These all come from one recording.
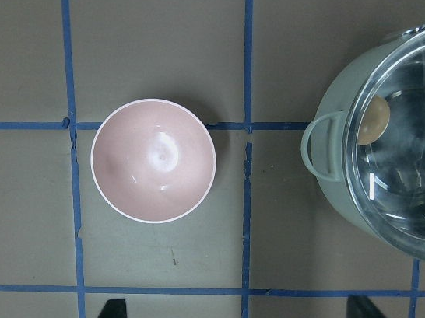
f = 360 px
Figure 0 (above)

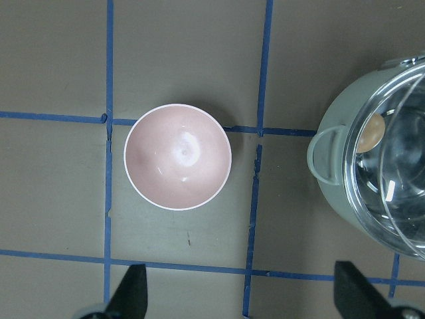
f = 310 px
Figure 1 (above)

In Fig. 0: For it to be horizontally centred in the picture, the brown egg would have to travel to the left.
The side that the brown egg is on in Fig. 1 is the right.
